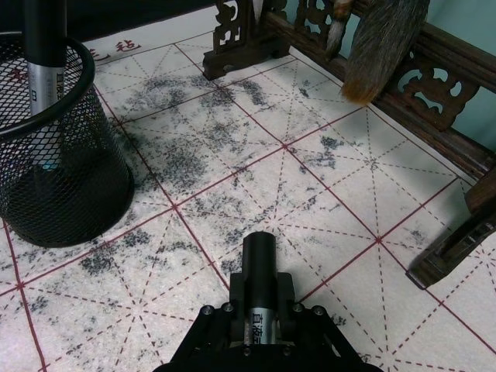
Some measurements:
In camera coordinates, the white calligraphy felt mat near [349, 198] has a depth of 22.5cm.
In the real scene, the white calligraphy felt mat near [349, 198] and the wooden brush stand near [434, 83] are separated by 9.1cm, point to point.
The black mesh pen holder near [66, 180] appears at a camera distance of 16.1cm.
